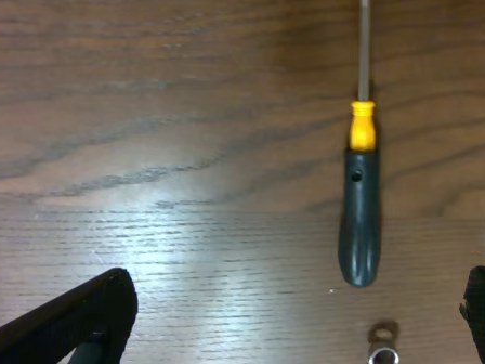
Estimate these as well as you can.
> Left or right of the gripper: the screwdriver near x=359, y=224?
right
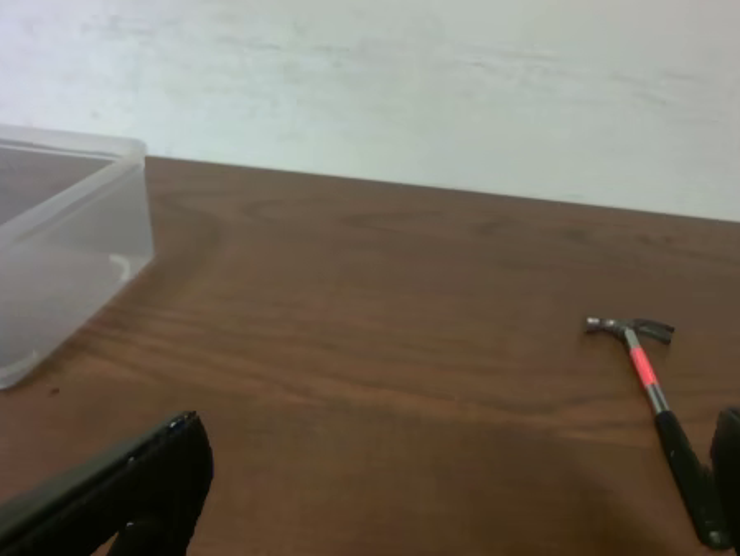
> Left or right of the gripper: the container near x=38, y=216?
left
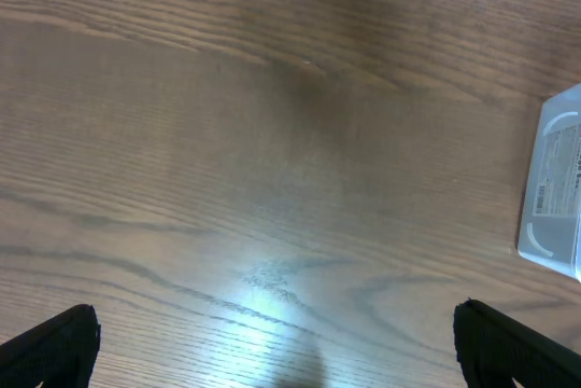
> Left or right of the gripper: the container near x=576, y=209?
right
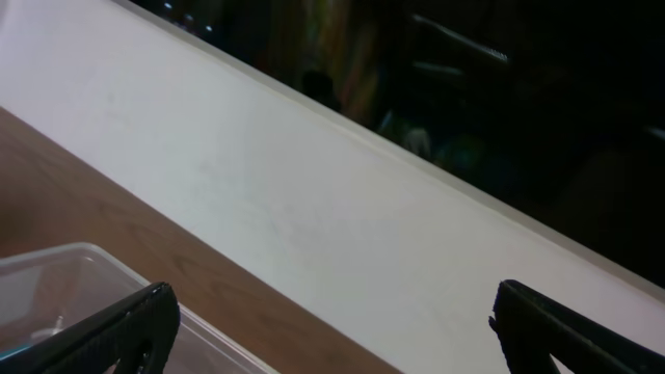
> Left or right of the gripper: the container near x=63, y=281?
left
